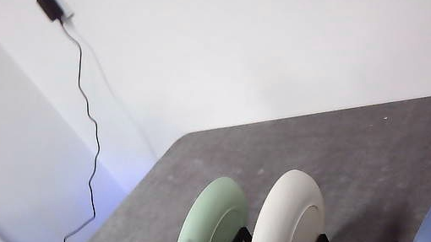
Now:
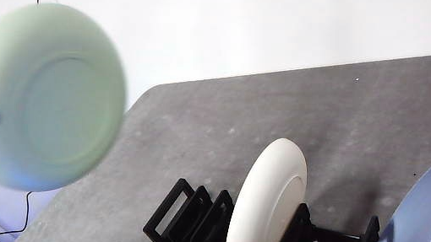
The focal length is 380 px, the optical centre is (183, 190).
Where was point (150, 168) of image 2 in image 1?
[182, 209]
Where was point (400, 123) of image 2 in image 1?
out of view
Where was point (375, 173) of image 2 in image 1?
[409, 207]
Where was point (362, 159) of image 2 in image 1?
[394, 194]
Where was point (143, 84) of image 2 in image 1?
[177, 132]
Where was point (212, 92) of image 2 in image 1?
[242, 136]
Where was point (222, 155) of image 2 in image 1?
[252, 195]
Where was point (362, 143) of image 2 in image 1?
[394, 179]
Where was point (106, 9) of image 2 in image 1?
[142, 65]
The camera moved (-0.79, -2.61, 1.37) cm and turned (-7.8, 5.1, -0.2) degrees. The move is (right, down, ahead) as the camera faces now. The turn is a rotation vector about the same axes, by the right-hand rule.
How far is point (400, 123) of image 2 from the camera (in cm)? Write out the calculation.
Same point in image 1: out of view, so can't triangulate
Depth by eye ~ 62.3 cm
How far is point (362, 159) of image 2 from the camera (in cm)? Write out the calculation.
Same point in image 1: (394, 194)
Lens distortion: small
Without the rotation = (394, 194) rotated by (7.8, -5.1, 0.2) degrees = (353, 144)
Parallax in y = 144 - 159 = -15 px
Pixels from centre = 144 - 190 = -46 px
Depth = (focal length * move down - pixels from centre * move ahead) / parallax = (380 * (-2.61) - (-46) * 1.37) / (-15) = (-991.8 - (-63.02)) / (-15) = -928.78 / (-15) = 61.9 cm
